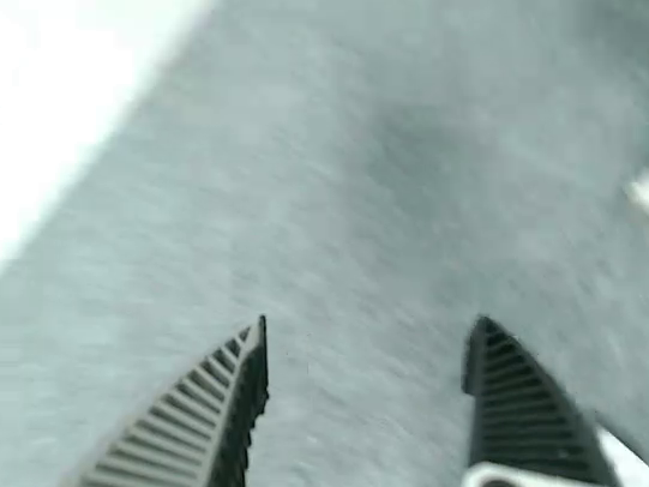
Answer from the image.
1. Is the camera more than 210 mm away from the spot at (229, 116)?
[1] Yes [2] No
1
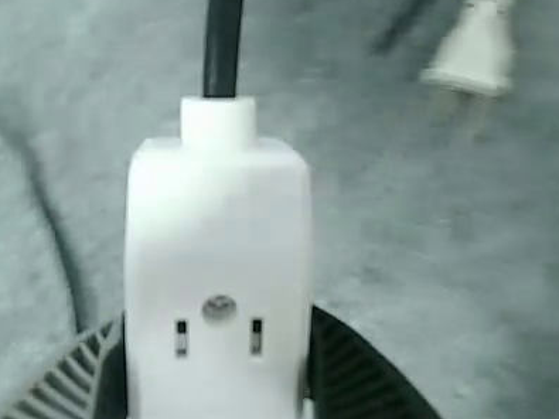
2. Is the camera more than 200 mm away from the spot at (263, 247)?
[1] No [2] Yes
1
